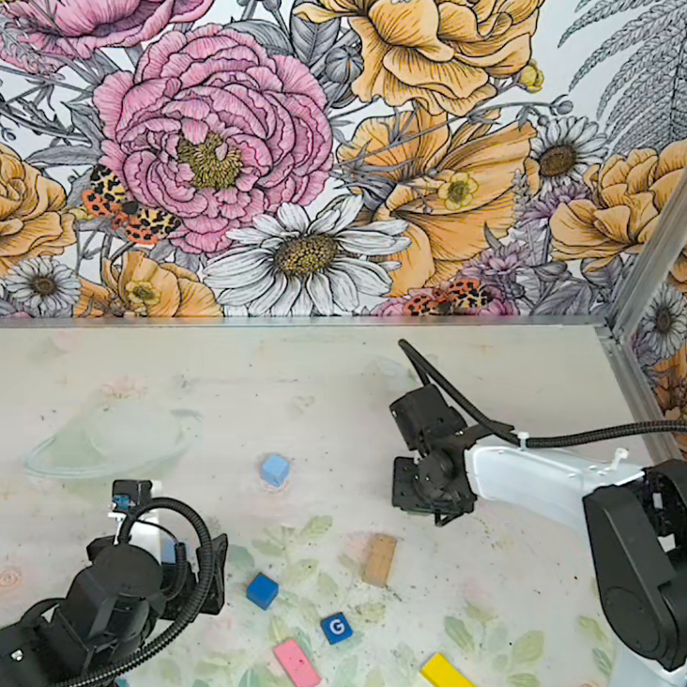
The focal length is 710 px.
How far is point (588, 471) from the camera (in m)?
0.59
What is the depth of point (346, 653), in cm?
87.8
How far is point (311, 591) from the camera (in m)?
0.93
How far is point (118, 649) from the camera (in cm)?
59.0
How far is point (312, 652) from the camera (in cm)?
87.7
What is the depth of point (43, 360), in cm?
118.8
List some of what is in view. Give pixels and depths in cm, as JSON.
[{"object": "yellow rectangular block", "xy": [439, 664], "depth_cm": 85.9}, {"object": "pink rectangular block", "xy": [293, 656], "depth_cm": 86.4}, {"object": "blue letter G block", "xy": [335, 627], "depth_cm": 88.2}, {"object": "dark blue cube", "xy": [261, 590], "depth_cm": 91.3}]
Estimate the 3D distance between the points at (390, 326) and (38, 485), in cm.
65.1
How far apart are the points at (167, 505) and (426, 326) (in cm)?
77.4
